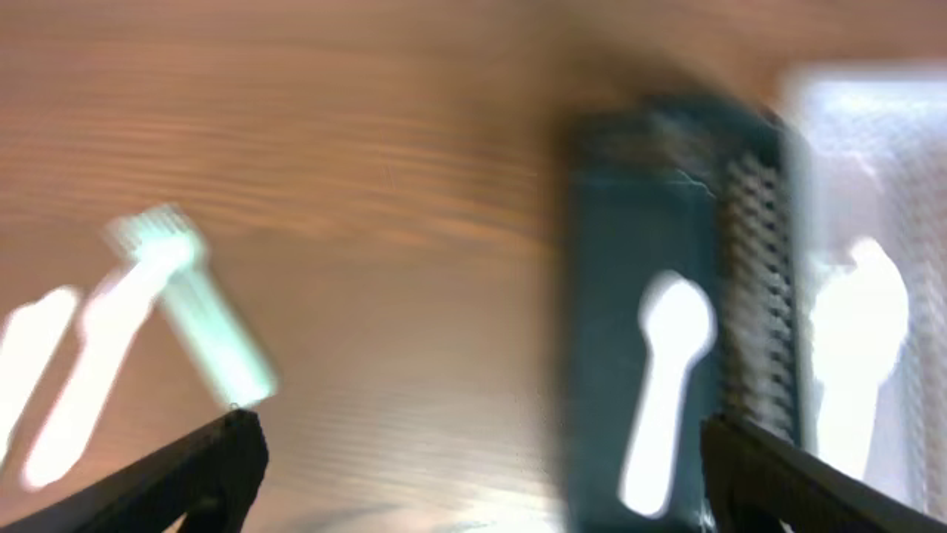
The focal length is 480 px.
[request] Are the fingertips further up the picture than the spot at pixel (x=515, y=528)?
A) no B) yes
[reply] B)
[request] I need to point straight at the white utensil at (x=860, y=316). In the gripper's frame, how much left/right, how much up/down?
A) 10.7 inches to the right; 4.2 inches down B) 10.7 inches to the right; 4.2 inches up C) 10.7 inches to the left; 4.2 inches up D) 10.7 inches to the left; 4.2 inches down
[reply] A)
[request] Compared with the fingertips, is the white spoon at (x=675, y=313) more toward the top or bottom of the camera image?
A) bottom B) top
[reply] B)
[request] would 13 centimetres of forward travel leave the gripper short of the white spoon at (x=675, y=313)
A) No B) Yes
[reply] B)
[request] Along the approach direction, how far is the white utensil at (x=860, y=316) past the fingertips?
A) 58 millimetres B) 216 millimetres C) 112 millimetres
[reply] B)
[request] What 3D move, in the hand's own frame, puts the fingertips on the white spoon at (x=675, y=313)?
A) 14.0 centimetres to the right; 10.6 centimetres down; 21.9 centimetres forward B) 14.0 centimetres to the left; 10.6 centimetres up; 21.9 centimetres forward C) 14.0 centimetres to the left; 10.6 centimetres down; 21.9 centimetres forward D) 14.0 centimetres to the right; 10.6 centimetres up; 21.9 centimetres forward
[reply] A)
